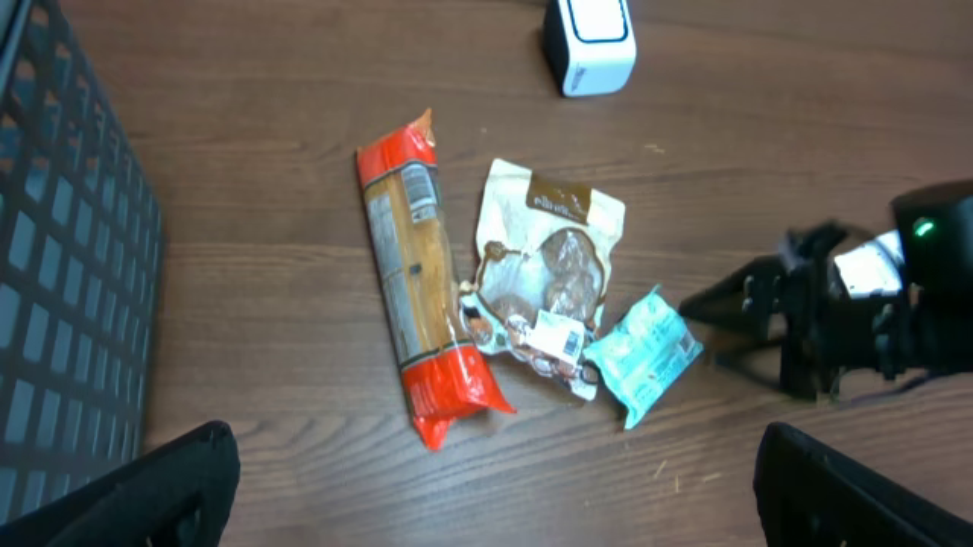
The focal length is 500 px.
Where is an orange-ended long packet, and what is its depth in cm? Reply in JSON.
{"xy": [447, 377], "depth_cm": 38.9}
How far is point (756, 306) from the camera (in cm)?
37.6
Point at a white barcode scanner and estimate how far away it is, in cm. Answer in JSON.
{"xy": [589, 37], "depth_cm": 56.1}
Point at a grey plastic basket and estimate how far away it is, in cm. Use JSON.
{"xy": [79, 207], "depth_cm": 26.7}
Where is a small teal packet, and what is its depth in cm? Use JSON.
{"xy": [643, 354], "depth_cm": 45.7}
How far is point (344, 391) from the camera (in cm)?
41.9
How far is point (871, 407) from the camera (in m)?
0.51
